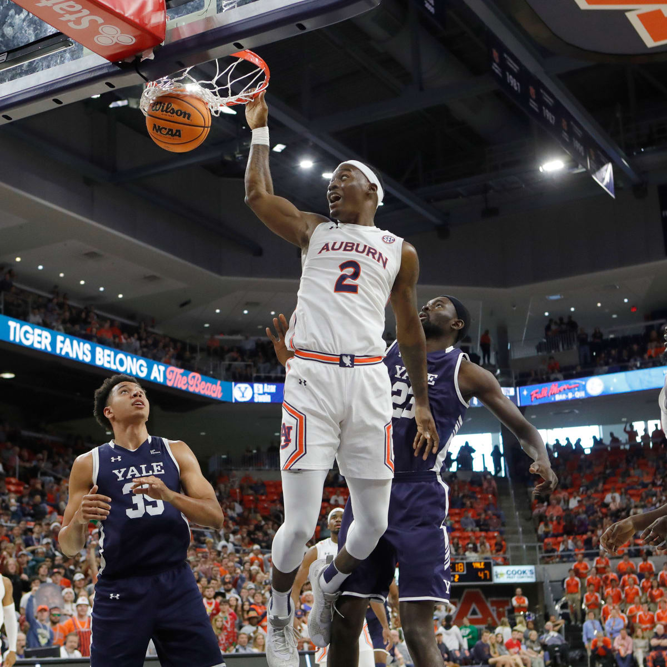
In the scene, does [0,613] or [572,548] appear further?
[572,548]

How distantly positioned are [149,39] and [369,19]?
14.6m

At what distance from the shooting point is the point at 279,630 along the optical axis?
4.14 metres

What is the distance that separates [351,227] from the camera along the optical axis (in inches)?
165

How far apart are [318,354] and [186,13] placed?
1.87 meters

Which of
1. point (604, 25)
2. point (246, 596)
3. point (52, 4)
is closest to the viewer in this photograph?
point (52, 4)

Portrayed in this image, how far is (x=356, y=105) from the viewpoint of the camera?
22.7 metres

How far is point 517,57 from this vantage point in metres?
15.2

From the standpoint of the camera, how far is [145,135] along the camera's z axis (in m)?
23.8

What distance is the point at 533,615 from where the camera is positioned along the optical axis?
20.3 metres

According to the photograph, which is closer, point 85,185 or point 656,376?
point 85,185

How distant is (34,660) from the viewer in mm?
6230

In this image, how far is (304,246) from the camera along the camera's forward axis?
427cm

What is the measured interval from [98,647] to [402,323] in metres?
2.05

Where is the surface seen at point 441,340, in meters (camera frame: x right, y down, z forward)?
(0.62, 0.04, 5.03)

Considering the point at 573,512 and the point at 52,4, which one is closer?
the point at 52,4

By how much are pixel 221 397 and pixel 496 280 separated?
9.14 metres

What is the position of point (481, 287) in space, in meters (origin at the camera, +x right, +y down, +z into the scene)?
(4.56, -1.42, 27.16)

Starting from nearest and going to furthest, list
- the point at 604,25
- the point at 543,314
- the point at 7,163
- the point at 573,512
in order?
the point at 604,25 → the point at 7,163 → the point at 573,512 → the point at 543,314

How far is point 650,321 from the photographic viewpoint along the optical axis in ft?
95.7

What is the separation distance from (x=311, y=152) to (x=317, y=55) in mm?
2346

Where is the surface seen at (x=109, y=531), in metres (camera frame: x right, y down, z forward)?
(-1.04, 0.92, 4.09)

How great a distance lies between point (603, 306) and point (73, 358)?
17349mm
